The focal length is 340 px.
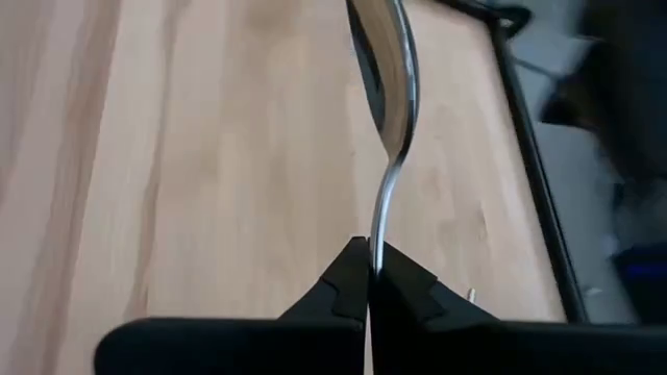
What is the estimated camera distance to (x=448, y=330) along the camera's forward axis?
0.160 ft

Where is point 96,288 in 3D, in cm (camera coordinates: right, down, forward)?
(-16.7, 7.0, 23.3)

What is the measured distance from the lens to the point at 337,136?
36.9cm

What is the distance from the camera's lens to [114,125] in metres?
0.27

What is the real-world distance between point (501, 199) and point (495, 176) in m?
0.03

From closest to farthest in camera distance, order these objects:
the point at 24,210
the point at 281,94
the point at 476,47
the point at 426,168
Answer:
the point at 24,210
the point at 281,94
the point at 426,168
the point at 476,47

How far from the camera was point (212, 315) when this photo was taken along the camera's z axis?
0.26m

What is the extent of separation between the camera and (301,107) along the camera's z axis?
0.36 meters

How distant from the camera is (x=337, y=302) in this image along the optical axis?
6.2 cm

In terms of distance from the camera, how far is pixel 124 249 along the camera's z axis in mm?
248

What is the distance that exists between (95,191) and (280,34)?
0.25m

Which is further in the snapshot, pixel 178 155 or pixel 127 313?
pixel 178 155

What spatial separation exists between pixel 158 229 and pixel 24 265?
0.268 ft

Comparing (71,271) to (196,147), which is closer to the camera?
(71,271)

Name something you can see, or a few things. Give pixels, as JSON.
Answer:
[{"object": "silver spoon", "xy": [385, 72]}]

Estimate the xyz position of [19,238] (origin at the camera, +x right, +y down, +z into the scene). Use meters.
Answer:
(-0.212, 0.033, 0.223)

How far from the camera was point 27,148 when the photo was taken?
0.790ft

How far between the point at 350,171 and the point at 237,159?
119mm
